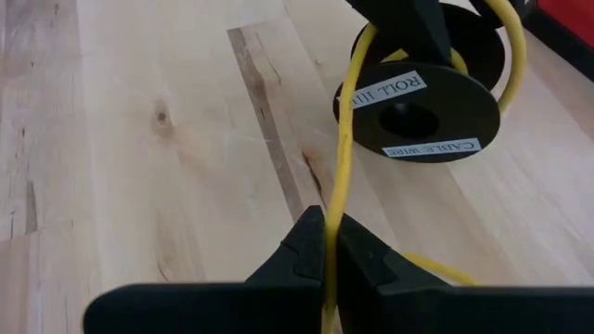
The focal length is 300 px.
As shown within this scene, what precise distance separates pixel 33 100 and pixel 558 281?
0.950 feet

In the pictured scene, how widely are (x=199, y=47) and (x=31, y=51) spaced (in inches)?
4.08

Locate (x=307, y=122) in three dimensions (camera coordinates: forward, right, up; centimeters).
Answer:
(17.0, 0.5, 2.6)

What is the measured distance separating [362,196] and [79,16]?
0.218m

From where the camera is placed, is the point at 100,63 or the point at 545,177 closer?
the point at 545,177

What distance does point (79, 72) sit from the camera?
180 mm

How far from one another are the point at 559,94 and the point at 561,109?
12 mm

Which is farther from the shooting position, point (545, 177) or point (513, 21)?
point (545, 177)

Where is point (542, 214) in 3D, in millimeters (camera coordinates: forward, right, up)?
(151, 124, -24)

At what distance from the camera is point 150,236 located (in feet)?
0.467

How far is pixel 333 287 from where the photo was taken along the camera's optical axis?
8.7 centimetres

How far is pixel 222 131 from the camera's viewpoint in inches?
6.54

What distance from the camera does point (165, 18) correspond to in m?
0.200

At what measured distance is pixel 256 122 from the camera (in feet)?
0.555

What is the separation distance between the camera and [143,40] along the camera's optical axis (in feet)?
0.629

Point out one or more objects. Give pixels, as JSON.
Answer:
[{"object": "long thin yellow cord", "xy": [341, 158]}]

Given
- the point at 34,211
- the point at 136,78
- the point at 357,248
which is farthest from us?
the point at 136,78

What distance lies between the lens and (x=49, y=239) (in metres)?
0.140
